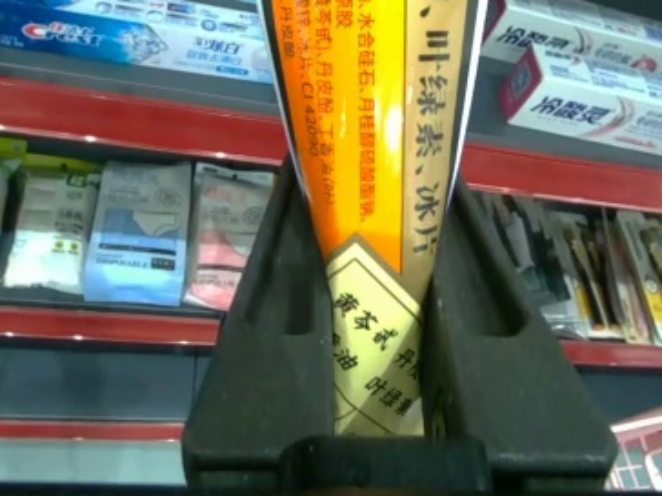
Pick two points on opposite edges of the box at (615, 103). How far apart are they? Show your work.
Physical size ≈ 6.6 cm
Edge pixels: (607, 143), (623, 68)
Size in pixels = √((623 − 607)² + (143 − 68)²) = 77 px
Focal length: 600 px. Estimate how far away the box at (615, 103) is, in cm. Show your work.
Distance from the camera = focal length × physical size ÷ size in pixels = 600 × 6.6 ÷ 77 = 51.4 cm
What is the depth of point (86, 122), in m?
0.426
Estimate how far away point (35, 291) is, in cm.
72.9
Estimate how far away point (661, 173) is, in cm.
54.1
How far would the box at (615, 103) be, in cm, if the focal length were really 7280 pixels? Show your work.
Distance from the camera = focal length × physical size ÷ size in pixels = 7280 × 6.6 ÷ 77 = 624.0 cm
